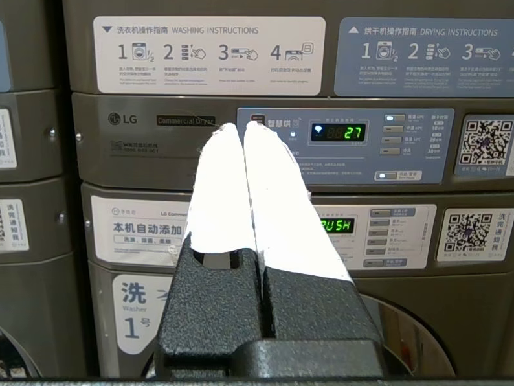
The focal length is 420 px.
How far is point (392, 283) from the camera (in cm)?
61.3
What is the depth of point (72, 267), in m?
0.679
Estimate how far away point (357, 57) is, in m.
0.510
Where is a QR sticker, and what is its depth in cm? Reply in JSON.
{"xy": [486, 134], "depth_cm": 55.3}
